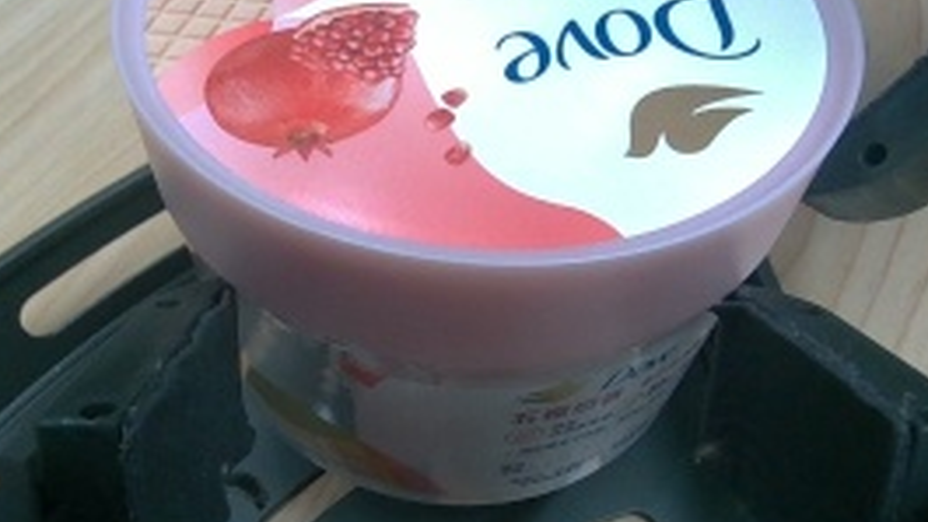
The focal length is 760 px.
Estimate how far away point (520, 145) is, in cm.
7.5
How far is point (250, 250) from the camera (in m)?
0.078
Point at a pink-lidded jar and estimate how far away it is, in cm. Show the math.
Location: (492, 92)
Opposite edges: (166, 196), (800, 196)
Apparent size = 800 - 166 = 634 px
Actual size ≈ 6.6 cm
Distance = focal length · actual size / apparent size = 760 · 6.6 / 634 = 7.9 cm
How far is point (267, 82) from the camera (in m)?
0.083
